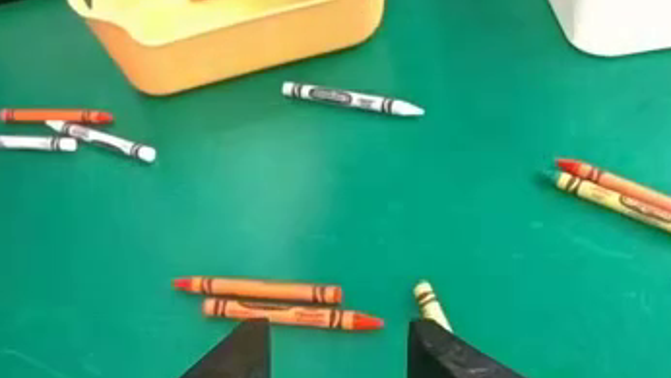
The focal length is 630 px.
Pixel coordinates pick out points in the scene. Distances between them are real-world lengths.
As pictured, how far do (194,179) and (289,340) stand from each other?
0.419 ft

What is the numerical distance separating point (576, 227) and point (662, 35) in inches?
5.72

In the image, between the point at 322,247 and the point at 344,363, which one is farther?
the point at 322,247

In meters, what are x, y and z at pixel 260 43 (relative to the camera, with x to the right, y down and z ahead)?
(-0.049, -0.092, 0.409)

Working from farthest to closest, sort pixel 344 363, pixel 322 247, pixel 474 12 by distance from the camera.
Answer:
pixel 474 12 > pixel 322 247 > pixel 344 363

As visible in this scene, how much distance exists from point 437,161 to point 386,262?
74 mm

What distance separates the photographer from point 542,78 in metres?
0.402

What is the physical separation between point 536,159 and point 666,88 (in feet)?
0.306

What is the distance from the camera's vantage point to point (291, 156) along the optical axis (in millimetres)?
385

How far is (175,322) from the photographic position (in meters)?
0.320

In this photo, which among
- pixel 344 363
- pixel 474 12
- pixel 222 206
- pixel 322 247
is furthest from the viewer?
pixel 474 12

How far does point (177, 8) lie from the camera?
1.599 ft

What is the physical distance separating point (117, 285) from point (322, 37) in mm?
206

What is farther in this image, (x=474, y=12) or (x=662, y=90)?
(x=474, y=12)

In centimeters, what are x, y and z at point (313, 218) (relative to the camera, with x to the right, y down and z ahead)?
(-1.3, 1.7, 35.4)

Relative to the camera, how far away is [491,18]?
17.46 inches

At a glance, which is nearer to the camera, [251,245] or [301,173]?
[251,245]

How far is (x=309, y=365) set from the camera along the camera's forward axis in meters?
0.297

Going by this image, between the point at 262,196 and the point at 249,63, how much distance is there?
10.4cm

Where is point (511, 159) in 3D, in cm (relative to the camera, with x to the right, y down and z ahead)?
(9.7, -1.6, 36.4)

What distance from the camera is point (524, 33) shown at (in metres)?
0.430

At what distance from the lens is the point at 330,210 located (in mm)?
356

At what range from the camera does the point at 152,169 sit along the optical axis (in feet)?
1.285
